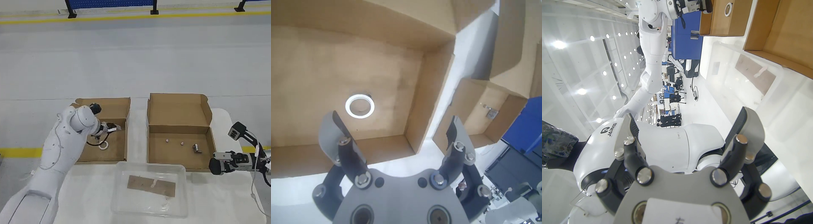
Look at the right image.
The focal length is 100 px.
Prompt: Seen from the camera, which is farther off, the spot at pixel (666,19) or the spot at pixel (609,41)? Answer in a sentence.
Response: Of the spot at pixel (666,19) and the spot at pixel (609,41), the more remote from the camera is the spot at pixel (609,41).

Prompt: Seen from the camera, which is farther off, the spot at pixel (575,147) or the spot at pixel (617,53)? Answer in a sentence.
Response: Of the spot at pixel (575,147) and the spot at pixel (617,53), the more remote from the camera is the spot at pixel (617,53).

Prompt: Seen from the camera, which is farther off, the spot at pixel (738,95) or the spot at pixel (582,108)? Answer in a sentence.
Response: Of the spot at pixel (738,95) and the spot at pixel (582,108), the more remote from the camera is the spot at pixel (582,108).

